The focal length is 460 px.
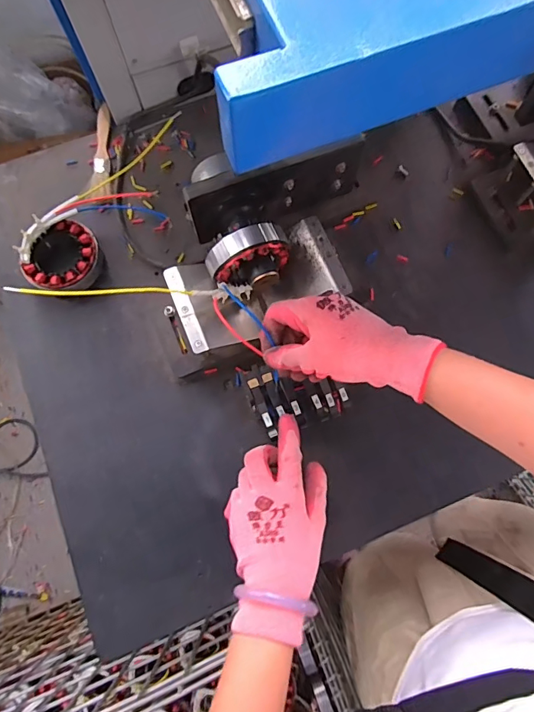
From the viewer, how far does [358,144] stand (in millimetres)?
464

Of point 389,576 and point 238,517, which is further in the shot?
point 389,576

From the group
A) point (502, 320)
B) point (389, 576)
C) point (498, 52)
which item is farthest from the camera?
point (389, 576)

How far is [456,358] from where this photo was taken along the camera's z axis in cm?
32.8

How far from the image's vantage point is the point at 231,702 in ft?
1.136

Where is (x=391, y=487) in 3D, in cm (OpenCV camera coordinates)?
(13.3, 14.0, 49.1)

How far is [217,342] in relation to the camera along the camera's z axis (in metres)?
0.476

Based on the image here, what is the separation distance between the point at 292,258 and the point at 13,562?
1.170 metres

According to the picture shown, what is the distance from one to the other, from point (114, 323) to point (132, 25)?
1.085 ft

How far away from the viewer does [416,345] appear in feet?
1.069

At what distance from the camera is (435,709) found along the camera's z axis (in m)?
0.393

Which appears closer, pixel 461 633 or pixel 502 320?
pixel 461 633

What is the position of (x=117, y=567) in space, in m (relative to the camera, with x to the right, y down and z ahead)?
(-0.152, 0.214, 0.475)

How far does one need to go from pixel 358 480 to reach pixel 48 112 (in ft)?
3.885

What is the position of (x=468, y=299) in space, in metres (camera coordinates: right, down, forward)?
(0.240, -0.068, 0.537)

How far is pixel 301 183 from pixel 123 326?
10.27 inches

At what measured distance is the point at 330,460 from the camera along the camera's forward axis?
493 mm

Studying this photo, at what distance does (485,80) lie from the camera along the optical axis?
22.8 centimetres

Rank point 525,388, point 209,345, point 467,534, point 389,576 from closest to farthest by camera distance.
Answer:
1. point 525,388
2. point 209,345
3. point 389,576
4. point 467,534

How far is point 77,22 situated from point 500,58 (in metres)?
0.444

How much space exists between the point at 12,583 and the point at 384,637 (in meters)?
1.044

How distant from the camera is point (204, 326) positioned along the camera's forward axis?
1.546 feet

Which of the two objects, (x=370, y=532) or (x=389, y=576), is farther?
(x=389, y=576)
